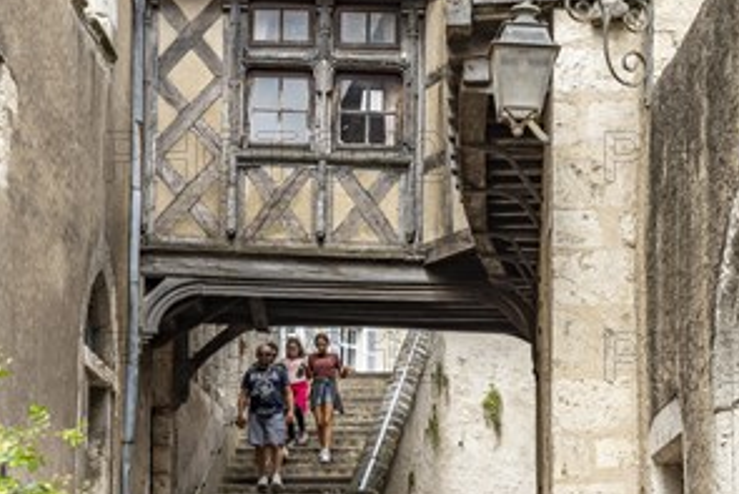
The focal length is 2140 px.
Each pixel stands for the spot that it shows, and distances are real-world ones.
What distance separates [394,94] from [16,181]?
15.7 feet

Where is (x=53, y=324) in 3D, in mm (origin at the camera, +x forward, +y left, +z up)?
(12815, 1894, -466)

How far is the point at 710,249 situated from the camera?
22.9ft

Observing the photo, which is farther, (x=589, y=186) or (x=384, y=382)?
(x=384, y=382)

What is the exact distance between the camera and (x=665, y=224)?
8441mm

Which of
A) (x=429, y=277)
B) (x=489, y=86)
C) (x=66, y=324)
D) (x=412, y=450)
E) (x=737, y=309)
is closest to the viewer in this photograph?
(x=737, y=309)

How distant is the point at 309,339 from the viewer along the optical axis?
28960mm

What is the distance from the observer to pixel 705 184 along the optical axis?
7.12 meters

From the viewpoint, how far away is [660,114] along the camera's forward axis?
28.2 feet

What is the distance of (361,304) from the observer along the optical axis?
1641 centimetres

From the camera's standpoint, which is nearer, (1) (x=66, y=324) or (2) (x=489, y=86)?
(2) (x=489, y=86)

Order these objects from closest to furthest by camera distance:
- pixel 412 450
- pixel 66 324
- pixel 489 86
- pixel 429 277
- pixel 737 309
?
1. pixel 737 309
2. pixel 489 86
3. pixel 66 324
4. pixel 429 277
5. pixel 412 450

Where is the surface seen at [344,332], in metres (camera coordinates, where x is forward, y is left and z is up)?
(29.17, 0.34, -1.16)

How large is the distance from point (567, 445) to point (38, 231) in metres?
3.89

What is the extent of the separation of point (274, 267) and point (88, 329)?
1550mm

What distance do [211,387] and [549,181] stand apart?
473 inches

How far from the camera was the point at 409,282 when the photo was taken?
51.6 feet

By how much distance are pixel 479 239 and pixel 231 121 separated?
3.61 metres

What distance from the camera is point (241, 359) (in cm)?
2513

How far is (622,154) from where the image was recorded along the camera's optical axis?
389 inches

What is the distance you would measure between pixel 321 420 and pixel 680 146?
13.0 m

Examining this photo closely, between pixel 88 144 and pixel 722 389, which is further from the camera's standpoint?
pixel 88 144

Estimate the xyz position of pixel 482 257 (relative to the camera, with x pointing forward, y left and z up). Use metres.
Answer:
(13.45, -0.71, -0.06)
